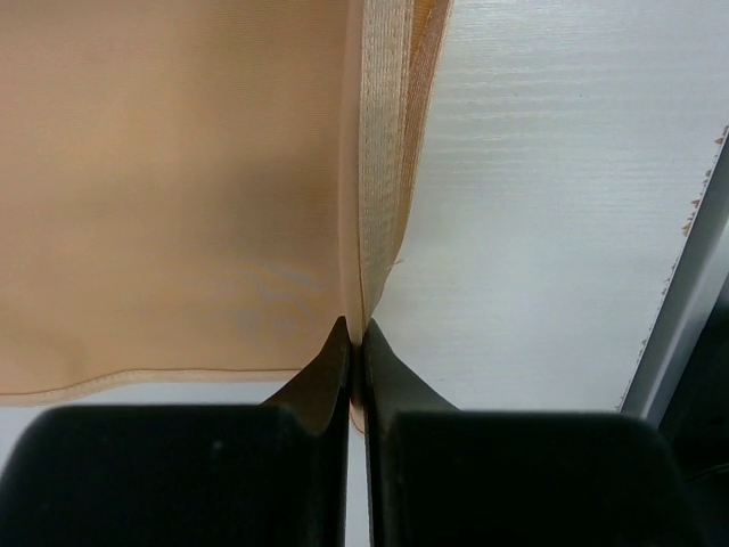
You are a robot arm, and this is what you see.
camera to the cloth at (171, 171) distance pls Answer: Roughly 15.5cm
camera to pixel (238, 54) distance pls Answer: Roughly 13.4cm
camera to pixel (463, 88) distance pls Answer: Roughly 14.1cm
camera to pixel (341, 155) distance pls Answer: Roughly 14.5cm
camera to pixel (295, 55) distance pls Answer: Roughly 13.2cm
